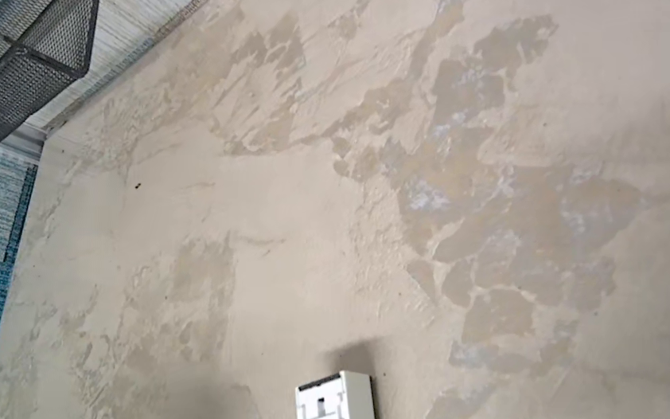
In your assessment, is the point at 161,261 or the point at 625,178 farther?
the point at 161,261

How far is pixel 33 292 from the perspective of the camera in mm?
566

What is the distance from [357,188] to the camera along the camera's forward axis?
0.927 feet

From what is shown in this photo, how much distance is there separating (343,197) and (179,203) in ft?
0.554

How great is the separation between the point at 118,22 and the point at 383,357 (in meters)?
0.472

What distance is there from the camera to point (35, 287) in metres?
0.561

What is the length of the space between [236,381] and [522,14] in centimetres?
23.0

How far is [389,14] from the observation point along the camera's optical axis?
307 millimetres

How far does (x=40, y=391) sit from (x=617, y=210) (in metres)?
0.486

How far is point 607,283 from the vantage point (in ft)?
0.606

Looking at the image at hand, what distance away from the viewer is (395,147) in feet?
0.894

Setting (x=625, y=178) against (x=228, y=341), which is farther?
(x=228, y=341)

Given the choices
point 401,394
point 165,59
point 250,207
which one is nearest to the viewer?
point 401,394

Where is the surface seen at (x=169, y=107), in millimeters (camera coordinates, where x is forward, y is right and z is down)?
(469, -143, -81)

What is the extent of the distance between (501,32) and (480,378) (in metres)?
0.146

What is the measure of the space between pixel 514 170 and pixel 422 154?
1.97 inches

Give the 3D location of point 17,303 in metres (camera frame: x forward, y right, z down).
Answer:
(0.591, -0.348, 0.097)

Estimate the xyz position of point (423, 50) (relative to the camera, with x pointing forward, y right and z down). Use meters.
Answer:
(0.280, 0.046, -0.077)

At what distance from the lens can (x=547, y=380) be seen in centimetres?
18.9

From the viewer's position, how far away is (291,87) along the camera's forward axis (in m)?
0.351

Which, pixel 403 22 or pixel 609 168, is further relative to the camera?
pixel 403 22

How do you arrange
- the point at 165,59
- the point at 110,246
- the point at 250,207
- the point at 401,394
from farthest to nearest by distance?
the point at 165,59 → the point at 110,246 → the point at 250,207 → the point at 401,394

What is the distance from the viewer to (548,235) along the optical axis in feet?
0.671
